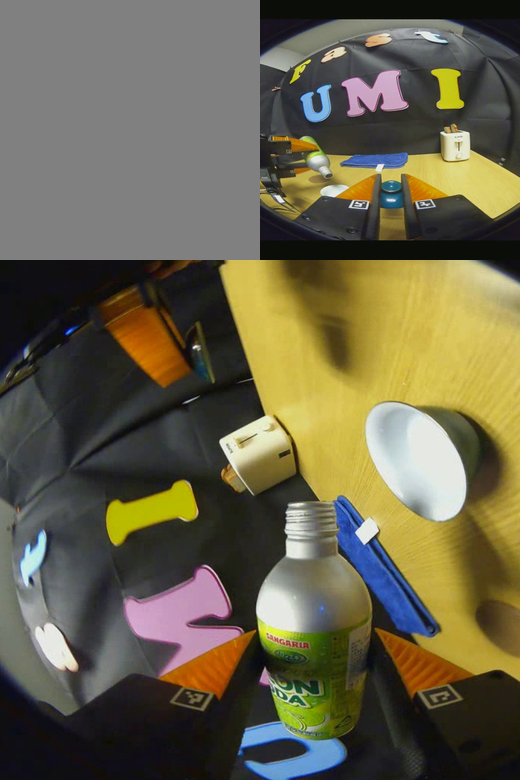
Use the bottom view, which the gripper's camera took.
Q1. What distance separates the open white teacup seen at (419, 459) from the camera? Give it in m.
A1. 0.100

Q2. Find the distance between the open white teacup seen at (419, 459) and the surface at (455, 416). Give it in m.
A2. 0.033

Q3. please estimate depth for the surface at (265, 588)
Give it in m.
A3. 0.117

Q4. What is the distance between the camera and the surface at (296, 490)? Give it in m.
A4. 0.705

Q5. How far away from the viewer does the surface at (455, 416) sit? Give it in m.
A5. 0.076

